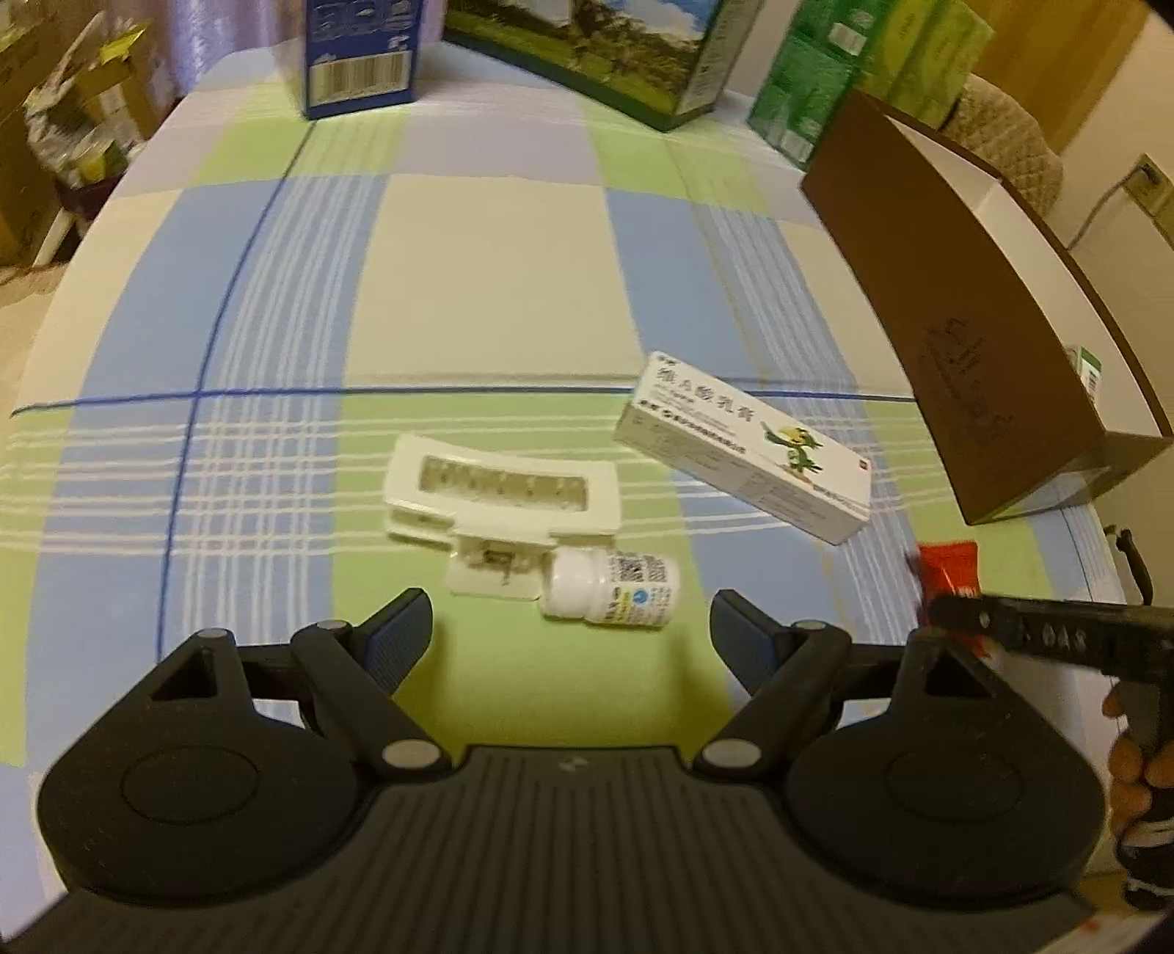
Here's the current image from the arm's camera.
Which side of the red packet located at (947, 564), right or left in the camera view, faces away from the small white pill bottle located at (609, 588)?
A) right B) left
A
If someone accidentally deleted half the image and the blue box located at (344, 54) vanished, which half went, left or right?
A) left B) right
A
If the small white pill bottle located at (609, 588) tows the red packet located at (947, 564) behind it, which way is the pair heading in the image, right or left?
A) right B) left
B
